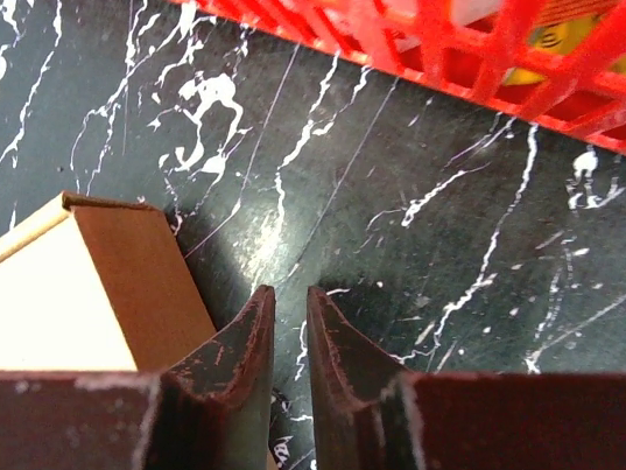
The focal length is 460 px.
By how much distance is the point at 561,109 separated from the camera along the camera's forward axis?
0.13 meters

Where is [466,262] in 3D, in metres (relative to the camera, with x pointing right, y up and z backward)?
(0.052, -0.010, -0.157)

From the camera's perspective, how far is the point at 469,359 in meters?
0.16

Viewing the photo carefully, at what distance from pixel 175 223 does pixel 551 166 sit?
141 mm

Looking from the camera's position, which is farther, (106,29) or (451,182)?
(106,29)

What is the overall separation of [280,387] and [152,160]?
0.350 feet

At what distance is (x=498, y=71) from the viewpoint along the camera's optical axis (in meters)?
0.10

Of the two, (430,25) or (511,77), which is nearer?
(430,25)

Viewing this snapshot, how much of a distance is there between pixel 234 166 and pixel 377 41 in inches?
3.19

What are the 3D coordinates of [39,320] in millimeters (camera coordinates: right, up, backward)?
(-88, -27, -142)

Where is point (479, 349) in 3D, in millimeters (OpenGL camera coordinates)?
(56, -39, -156)

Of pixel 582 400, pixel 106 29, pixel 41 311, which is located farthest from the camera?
pixel 106 29

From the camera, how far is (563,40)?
0.13 m

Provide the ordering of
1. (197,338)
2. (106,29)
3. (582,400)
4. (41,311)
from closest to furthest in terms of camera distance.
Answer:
1. (582,400)
2. (41,311)
3. (197,338)
4. (106,29)

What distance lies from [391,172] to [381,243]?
2.6 centimetres

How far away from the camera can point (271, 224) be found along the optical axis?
6.93 inches

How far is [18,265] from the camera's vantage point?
0.470ft

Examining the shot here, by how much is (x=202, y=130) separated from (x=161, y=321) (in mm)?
79

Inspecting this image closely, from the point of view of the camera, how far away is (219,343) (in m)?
0.09

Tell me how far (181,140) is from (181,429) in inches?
6.40

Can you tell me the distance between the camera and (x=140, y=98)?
0.631ft

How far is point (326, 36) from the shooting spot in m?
0.13

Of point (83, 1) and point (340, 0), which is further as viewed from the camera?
point (83, 1)
